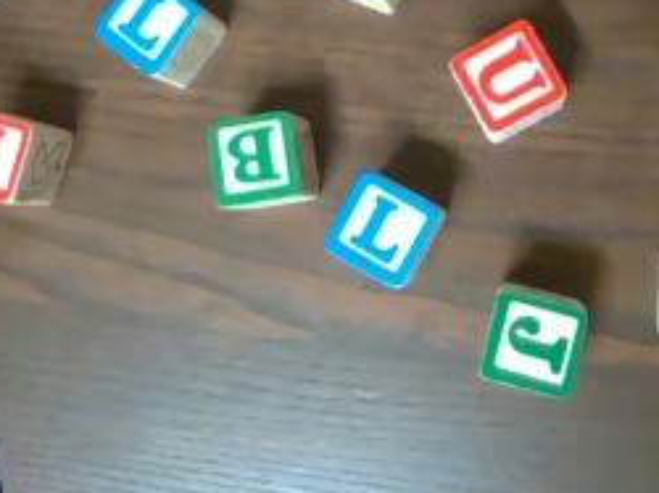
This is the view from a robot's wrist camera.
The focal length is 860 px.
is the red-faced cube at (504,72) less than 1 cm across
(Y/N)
N
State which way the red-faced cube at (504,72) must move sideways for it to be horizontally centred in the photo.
left
